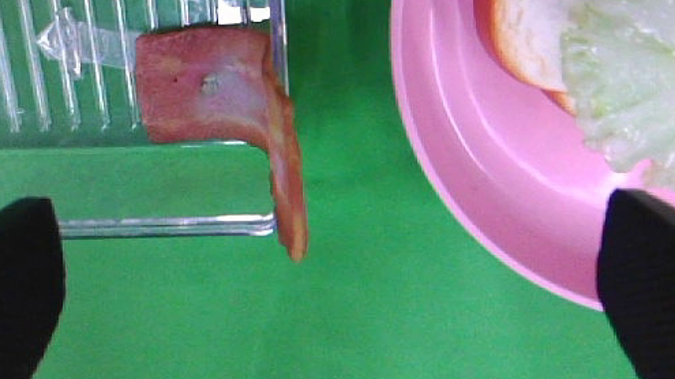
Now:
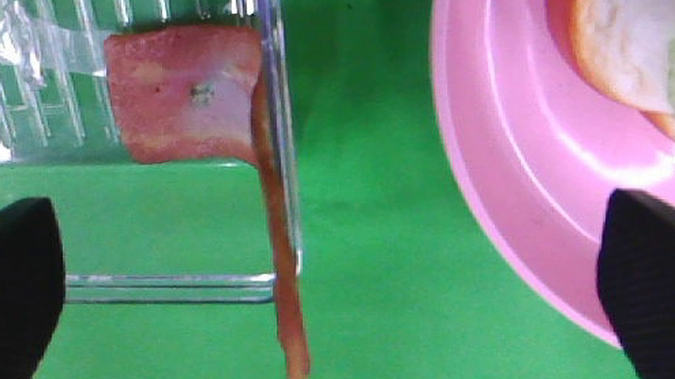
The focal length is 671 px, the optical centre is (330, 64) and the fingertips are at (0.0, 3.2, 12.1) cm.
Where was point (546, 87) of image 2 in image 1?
[476, 78]
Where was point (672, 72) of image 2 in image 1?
[564, 58]
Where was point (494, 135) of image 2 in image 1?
[439, 116]
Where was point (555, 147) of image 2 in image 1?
[485, 127]
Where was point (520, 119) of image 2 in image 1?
[458, 103]
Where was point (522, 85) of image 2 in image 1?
[459, 75]
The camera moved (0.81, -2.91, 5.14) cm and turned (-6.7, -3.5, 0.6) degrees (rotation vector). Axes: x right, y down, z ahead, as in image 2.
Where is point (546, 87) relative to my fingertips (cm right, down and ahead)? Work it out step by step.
Match in image 1: (476, 78)
Lens distortion: small
With the camera's turn undone = (476, 78) rotated by (6.7, 3.5, -0.6) degrees = (520, -3)
Disparity in y = -3 − 87 = -90 px
Pixels from centre = -3 − 64 = -67 px
Depth = (focal length × move down − pixels from centre × move ahead) / disparity = (671 × (-2.91) − (-67) × 5.14) / (-90) = (-1952.61 − (-344.38)) / (-90) = -1608.23 / (-90) = 17.9 cm
Right of the camera = (x − centre x) × depth / focal length = (546 − 330) × 17.9 / 671 = 5.8 cm
Down from the camera = (y − centre y) × depth / focal length = (87 − 64) × 17.9 / 671 = 0.6 cm
From the fingertips = (right, down, depth) − fingertips = (5.8, 0.6, 17.9) − (0.0, 3.2, 12.1) = (5.8, -2.6, 5.8) cm
If I closed now, would that point be between the fingertips? no
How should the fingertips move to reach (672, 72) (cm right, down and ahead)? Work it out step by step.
Match in image 1: (564, 58)
Lens distortion: small
With the camera's turn undone = (564, 58) rotated by (6.7, 3.5, -0.6) degrees = (613, -25)
Disparity in y = -25 − 72 = -97 px
Pixels from centre = -25 − 64 = -89 px
Depth = (focal length × move down − pixels from centre × move ahead) / disparity = (671 × (-2.91) − (-89) × 5.14) / (-97) = (-1952.61 − (-457.46)) / (-97) = -1495.15 / (-97) = 15.4 cm
Right of the camera = (x − centre x) × depth / focal length = (672 − 330) × 15.4 / 671 = 7.8 cm
Down from the camera = (y − centre y) × depth / focal length = (72 − 64) × 15.4 / 671 = 0.2 cm
From the fingertips = (right, down, depth) − fingertips = (7.8, 0.2, 15.4) − (0.0, 3.2, 12.1) = (7.8, -3.0, 3.3) cm
If I closed now, would that point be between the fingertips? no
